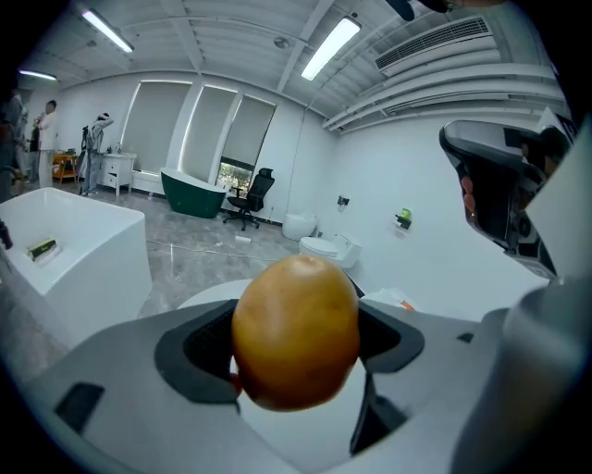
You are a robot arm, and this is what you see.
| nearest pick (the surface at (340,224), the surface at (319,212)) | The surface at (340,224) |
| distance between the surface at (172,168) and the surface at (265,240) | 226 cm |
| the surface at (397,141) range from camera | 145 cm |
| more distant: the surface at (167,263) or the surface at (254,231) | The surface at (254,231) |
| estimated depth of the surface at (265,240) | 226 cm |
| the surface at (172,168) depth (from camera) | 197 cm |
